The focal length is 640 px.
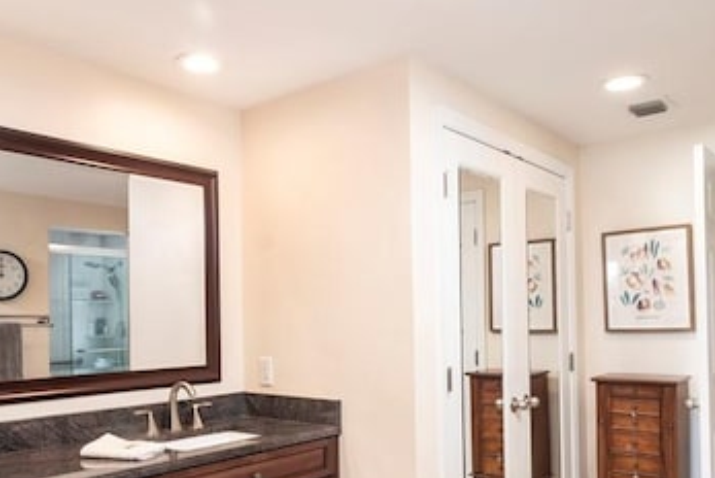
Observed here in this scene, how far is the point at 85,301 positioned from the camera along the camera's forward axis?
2376mm

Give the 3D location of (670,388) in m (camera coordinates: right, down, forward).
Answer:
(1.49, 0.72, 3.01)

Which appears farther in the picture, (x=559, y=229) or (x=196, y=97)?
(x=559, y=229)

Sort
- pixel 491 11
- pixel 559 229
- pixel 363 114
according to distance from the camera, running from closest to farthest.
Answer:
pixel 491 11
pixel 363 114
pixel 559 229

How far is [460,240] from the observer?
8.69 feet

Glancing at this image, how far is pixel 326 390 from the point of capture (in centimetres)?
259

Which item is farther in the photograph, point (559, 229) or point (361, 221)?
point (559, 229)

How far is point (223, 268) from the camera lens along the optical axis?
9.54 ft

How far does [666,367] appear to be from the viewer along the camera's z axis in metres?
3.36

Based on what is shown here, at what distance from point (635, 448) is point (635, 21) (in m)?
1.97

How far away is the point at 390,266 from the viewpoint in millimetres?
2422

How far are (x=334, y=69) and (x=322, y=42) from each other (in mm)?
238

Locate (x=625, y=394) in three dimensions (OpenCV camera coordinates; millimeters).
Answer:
(1328, 777, 3134)

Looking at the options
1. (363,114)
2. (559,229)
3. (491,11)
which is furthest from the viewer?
(559,229)

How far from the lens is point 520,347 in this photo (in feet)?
9.77

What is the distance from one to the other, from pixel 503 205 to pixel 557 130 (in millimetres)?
759

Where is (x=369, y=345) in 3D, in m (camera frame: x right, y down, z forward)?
(0.05, 0.42, 2.46)

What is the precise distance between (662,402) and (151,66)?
2.72m

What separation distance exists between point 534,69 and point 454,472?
1.64 metres

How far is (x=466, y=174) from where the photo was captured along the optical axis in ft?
8.96

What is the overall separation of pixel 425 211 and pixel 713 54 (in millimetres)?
1239

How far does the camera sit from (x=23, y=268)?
2226 mm
